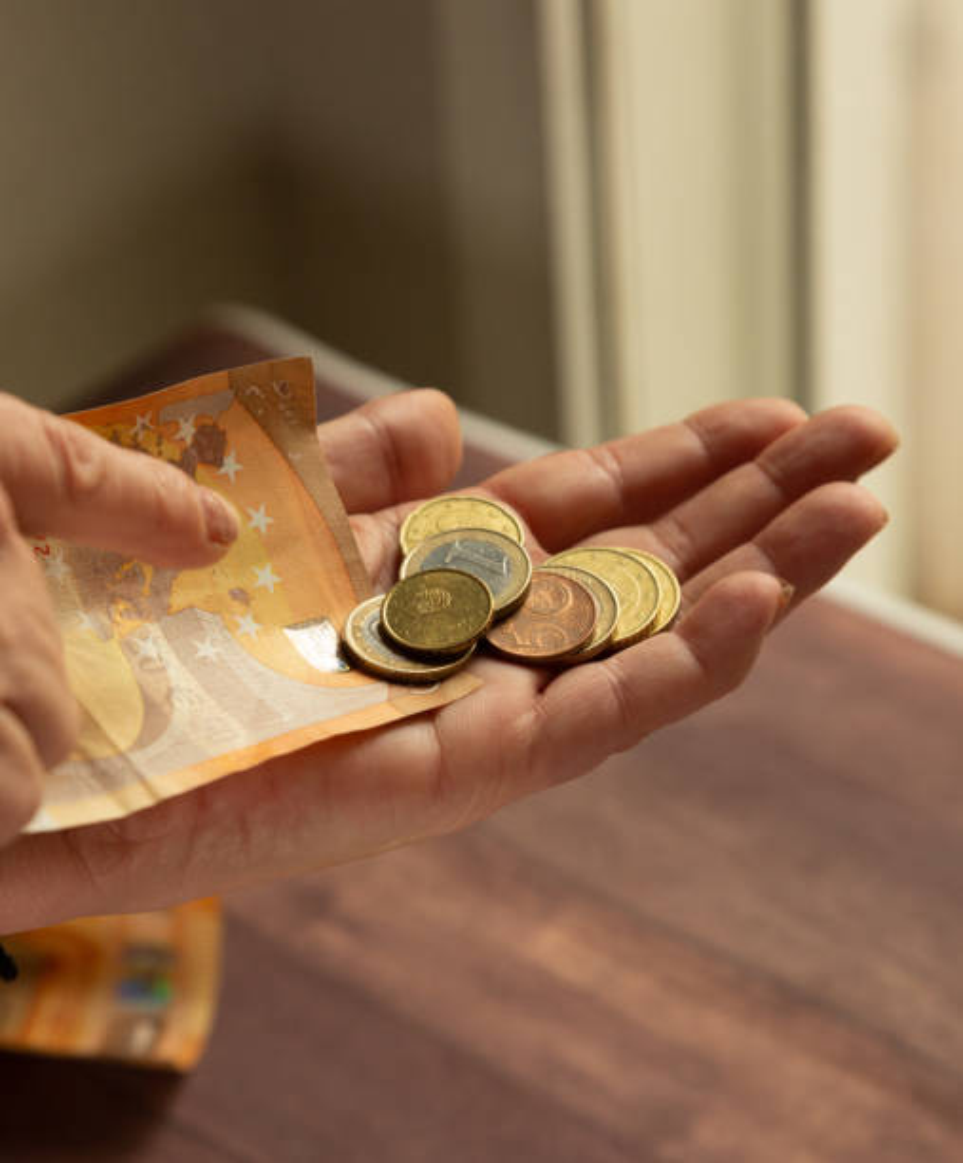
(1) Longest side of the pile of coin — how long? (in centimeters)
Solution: 5.9 cm
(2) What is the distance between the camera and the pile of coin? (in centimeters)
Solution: 42.8 cm
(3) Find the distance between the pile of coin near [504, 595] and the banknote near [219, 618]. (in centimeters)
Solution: 5.2 cm
